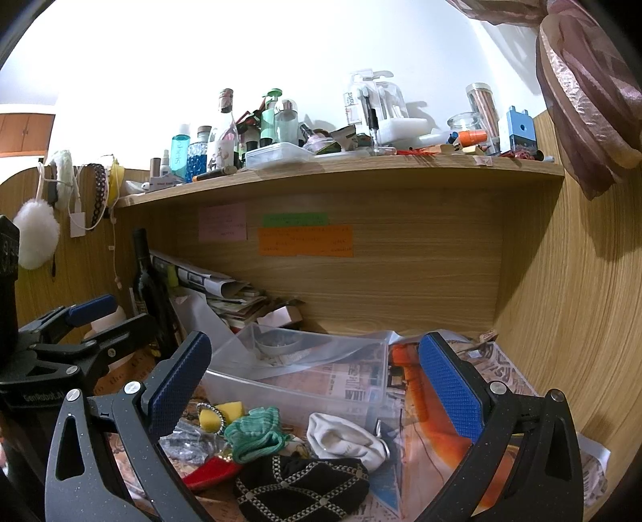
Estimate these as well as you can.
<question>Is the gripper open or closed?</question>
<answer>Open</answer>
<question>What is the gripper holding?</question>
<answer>Nothing</answer>
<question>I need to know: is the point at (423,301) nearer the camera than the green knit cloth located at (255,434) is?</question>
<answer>No.</answer>
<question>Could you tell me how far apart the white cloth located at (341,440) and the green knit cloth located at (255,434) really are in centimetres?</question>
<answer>9.9 centimeters.</answer>
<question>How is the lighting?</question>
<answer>The scene is well lit, with a very bright white wall above the shelf and softer shade beneath it.</answer>
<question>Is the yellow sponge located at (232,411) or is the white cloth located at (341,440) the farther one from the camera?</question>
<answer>The yellow sponge.</answer>
